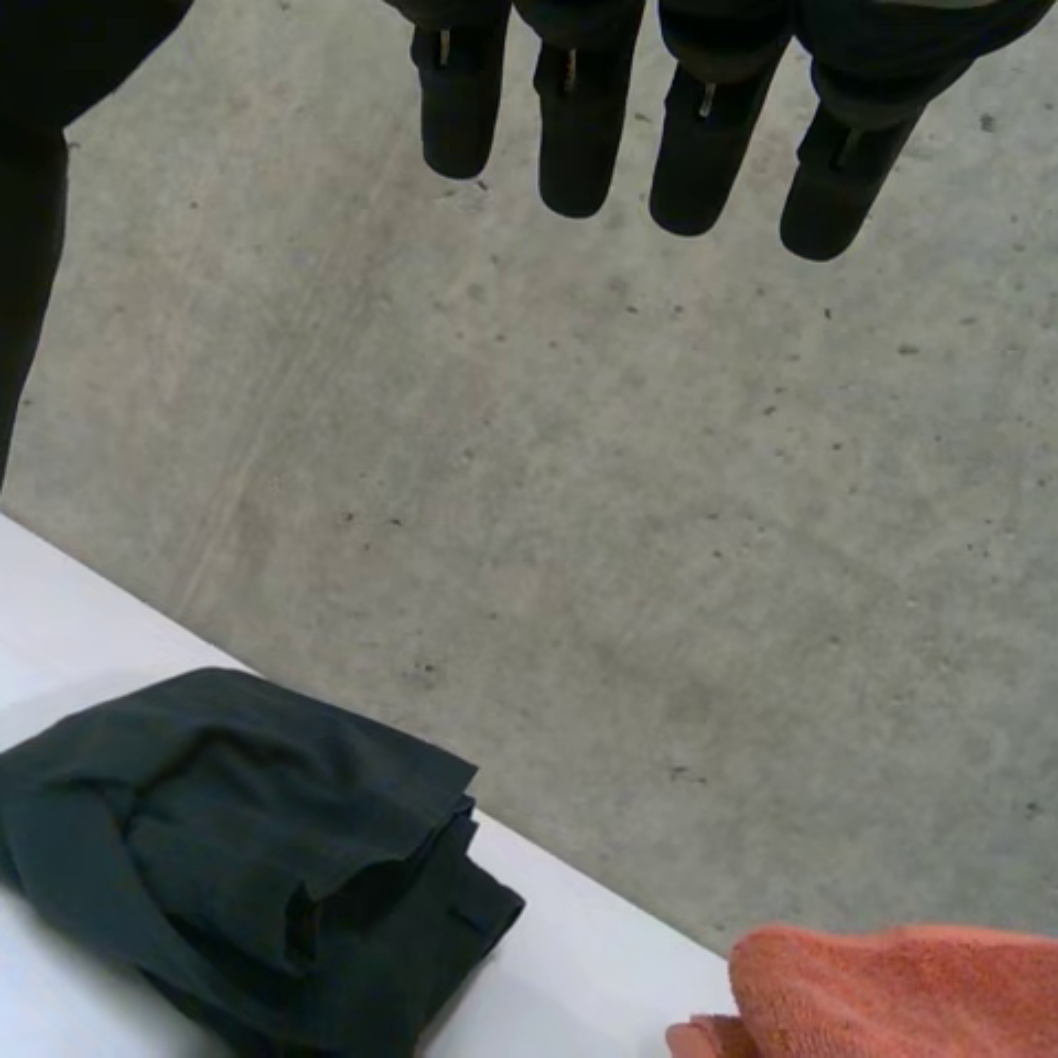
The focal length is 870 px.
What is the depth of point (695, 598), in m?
0.630
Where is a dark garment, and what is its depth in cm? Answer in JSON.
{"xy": [243, 838], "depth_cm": 34.8}
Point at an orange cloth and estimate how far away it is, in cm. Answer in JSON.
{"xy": [915, 990], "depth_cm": 32.9}
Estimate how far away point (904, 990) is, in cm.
33.0
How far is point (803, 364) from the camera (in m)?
0.601
